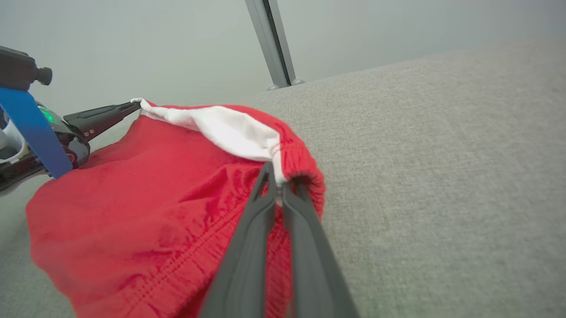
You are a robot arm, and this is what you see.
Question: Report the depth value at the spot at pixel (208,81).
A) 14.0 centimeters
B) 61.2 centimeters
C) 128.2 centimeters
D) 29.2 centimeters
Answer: B)

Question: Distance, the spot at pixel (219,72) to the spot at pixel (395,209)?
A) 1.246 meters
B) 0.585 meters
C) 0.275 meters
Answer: B)

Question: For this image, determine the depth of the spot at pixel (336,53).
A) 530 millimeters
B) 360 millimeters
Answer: A)

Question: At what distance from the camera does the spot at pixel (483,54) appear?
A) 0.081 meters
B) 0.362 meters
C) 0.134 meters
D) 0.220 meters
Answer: D)

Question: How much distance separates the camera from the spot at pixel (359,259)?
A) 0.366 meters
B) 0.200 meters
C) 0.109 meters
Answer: C)

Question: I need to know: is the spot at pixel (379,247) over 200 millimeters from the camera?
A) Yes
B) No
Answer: B)

